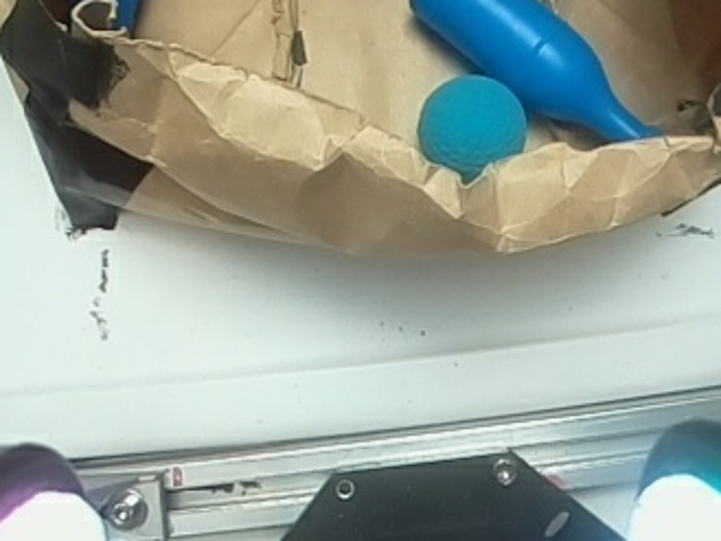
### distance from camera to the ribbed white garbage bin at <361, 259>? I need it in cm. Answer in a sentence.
I can't find the ribbed white garbage bin in this picture.

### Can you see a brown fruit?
Nope.

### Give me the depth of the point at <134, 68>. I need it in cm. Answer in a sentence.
The depth is 17.4 cm.

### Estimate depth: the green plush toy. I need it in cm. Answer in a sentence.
I can't answer that: there isn't a green plush toy in the photo.

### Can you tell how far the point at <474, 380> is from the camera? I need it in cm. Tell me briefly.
Maybe 29.2 cm.

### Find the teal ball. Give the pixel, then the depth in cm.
<470, 128>, 26.6 cm

